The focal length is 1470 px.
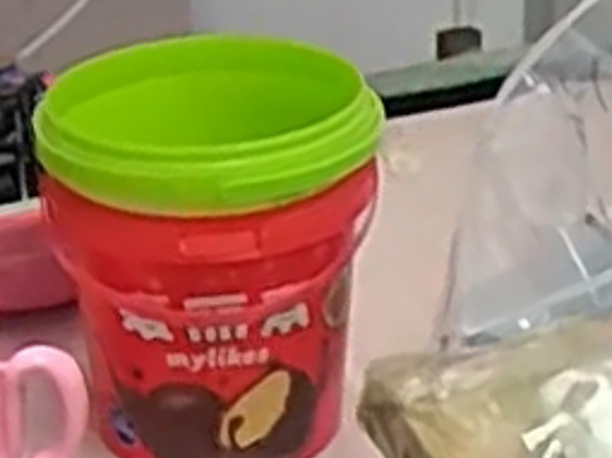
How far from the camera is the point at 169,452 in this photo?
61.3cm

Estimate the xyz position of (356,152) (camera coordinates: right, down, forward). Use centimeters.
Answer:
(1.9, -2.9, 55.9)

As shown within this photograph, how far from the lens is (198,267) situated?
0.56m

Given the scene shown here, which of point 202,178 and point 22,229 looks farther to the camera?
point 22,229

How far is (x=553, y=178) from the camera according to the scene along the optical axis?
2.018 ft

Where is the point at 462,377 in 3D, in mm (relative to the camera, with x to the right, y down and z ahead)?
(43, 42, 417)

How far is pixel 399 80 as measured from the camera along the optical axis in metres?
1.07

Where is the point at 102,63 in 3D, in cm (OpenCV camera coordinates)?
(-8.7, -7.1, 62.8)

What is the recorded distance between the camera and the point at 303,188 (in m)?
0.56

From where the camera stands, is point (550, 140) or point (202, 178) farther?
point (550, 140)

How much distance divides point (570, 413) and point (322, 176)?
7.96 inches

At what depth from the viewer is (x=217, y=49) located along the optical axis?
25.18 inches

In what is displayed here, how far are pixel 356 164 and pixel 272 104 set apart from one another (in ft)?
0.41

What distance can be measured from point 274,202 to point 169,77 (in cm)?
11.9

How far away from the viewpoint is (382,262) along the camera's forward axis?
955mm

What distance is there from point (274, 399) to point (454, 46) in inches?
20.96

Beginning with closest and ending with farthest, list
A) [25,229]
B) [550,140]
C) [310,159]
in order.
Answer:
[310,159] → [550,140] → [25,229]

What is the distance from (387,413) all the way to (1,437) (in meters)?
0.21

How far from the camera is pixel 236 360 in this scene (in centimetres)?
58.7

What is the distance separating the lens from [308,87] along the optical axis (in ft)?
2.18

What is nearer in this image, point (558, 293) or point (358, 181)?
point (558, 293)

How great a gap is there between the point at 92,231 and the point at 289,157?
0.270 ft

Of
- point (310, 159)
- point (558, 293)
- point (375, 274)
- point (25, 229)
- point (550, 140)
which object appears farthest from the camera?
point (375, 274)
